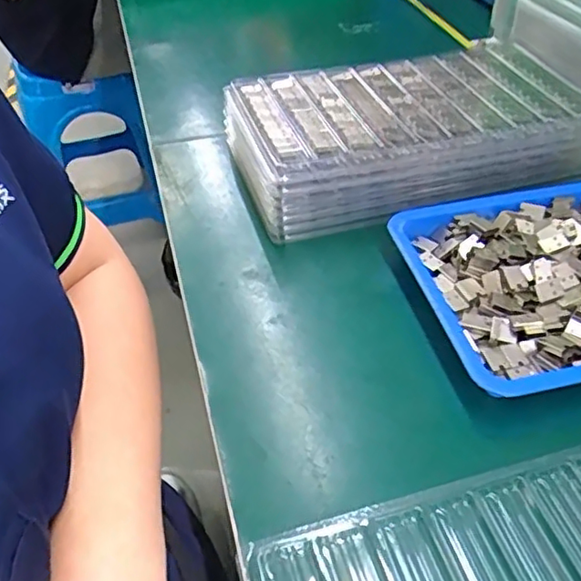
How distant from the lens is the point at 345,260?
45.6cm

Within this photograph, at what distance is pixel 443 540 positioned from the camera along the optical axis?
291 mm

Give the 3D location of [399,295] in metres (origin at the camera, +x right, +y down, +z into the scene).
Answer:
(0.075, 0.004, 0.421)

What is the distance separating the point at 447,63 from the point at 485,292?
0.934ft

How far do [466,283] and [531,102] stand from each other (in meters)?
0.202

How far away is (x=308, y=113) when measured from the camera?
499 millimetres

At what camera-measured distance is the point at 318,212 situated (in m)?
0.468

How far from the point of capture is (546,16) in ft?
2.029

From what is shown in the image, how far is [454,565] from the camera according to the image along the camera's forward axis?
283 mm

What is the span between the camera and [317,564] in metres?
0.285

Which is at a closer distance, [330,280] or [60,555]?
[60,555]

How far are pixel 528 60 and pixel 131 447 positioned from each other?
1.618ft

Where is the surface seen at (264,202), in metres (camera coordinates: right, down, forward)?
(-0.020, -0.068, 0.469)

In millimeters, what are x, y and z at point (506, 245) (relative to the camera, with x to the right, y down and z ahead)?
(149, -31, 416)

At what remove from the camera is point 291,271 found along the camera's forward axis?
45.7 centimetres

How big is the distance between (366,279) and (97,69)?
1173mm

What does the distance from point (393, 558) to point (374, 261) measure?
0.221 meters

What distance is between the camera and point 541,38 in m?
0.649

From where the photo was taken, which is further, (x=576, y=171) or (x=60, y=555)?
(x=576, y=171)

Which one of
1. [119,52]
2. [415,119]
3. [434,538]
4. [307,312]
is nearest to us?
[434,538]

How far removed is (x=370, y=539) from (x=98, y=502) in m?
0.128

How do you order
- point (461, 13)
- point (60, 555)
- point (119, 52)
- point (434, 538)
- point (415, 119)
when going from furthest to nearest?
point (119, 52)
point (461, 13)
point (415, 119)
point (434, 538)
point (60, 555)

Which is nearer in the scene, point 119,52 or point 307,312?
point 307,312
